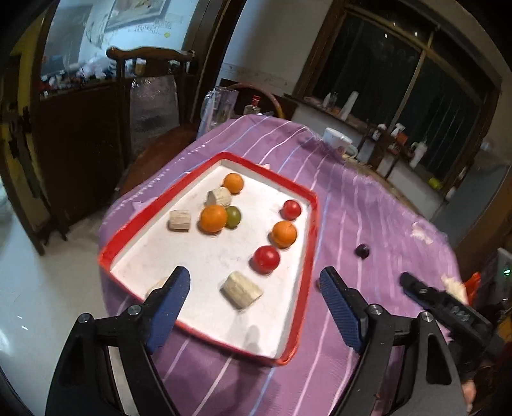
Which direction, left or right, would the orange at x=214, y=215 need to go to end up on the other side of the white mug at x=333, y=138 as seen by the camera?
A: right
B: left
A: right

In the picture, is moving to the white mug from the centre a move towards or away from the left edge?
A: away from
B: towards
A: away from

